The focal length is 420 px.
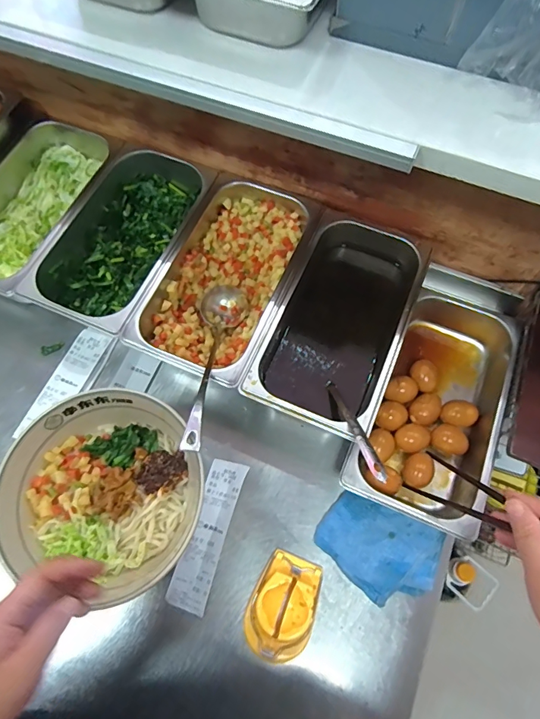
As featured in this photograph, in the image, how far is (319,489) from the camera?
59.3 centimetres

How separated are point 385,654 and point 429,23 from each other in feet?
2.346

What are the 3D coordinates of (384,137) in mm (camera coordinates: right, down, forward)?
(117, -226, 433)

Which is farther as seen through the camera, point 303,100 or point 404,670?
point 404,670

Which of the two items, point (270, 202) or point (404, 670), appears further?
point (270, 202)

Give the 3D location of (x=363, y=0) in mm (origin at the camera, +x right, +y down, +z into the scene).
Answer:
(100, -384, 454)

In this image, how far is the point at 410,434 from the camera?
0.587m

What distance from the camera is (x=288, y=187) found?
0.662 m

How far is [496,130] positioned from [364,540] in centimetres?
49.6

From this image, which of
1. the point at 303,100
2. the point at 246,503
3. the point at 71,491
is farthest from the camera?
the point at 246,503

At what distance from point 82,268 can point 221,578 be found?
1.675 ft

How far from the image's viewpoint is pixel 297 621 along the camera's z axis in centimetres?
50.8

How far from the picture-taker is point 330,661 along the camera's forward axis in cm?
51.6

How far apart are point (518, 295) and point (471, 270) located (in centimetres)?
7.9

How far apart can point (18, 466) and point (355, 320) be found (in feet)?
1.573

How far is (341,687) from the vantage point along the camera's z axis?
1.665 ft

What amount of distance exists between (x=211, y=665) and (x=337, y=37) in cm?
75.8

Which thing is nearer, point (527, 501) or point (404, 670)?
point (527, 501)

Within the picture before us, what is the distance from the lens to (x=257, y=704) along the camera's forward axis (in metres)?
0.501

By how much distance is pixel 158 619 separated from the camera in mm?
527

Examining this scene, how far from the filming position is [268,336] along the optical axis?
57.4 cm

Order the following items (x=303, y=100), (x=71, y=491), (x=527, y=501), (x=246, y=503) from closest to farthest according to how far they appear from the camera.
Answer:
(x=527, y=501)
(x=303, y=100)
(x=71, y=491)
(x=246, y=503)

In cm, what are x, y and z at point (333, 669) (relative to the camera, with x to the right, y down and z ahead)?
(7.7, 37.5, 51.3)
